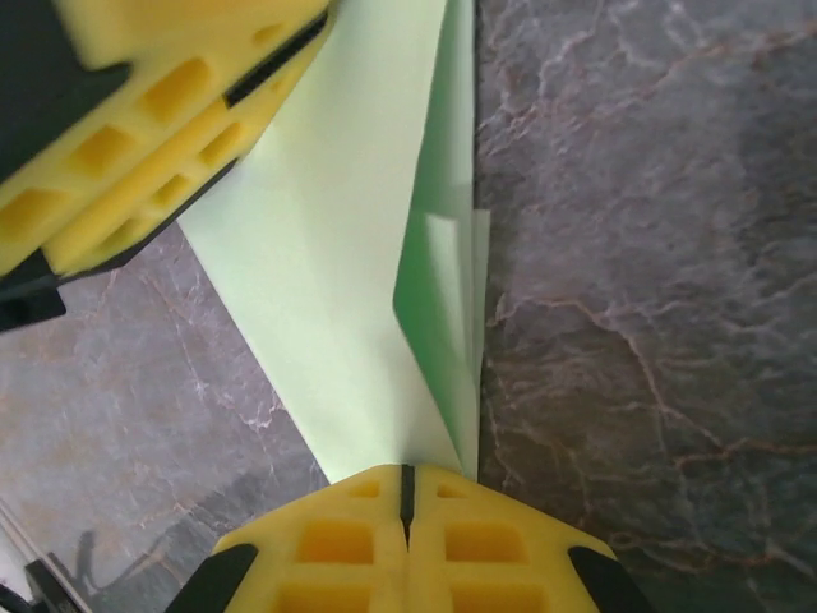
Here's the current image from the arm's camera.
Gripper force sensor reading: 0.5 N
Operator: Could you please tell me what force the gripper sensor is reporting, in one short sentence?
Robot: The gripper force sensor is reporting 0.5 N.
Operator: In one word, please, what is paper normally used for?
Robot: Writing
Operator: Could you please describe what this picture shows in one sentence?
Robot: Two yellow and black grippers are at a folded piece of pale green paper on a dark, marble-patterned surface.
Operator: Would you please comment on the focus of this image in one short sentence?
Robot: The image is somewhat soft and slightly blurry.
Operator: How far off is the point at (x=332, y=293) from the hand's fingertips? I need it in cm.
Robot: ~4.0 cm.
